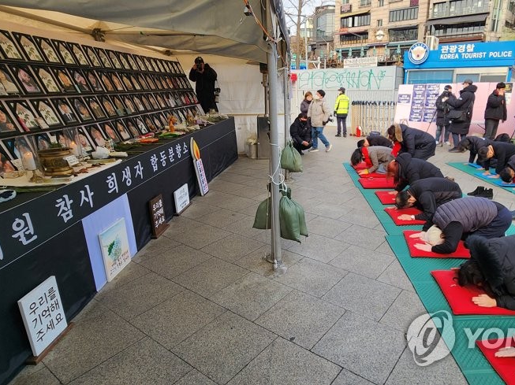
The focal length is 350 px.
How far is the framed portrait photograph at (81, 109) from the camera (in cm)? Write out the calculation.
Edge pixels: (75, 97), (88, 121)
True span ≈ 32.3 cm
Span in the image = √((88 − 75)² + (121 − 97)²) = 27 px
Distance = focal length × true span ÷ span in the image = 350 × 32.3 ÷ 27 = 418.7 cm
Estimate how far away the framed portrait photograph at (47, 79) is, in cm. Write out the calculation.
Edge pixels: (39, 67), (55, 93)
True span ≈ 33.5 cm
Span in the image = √((55 − 39)² + (93 − 67)²) = 31 px
Distance = focal length × true span ÷ span in the image = 350 × 33.5 ÷ 31 = 378.2 cm
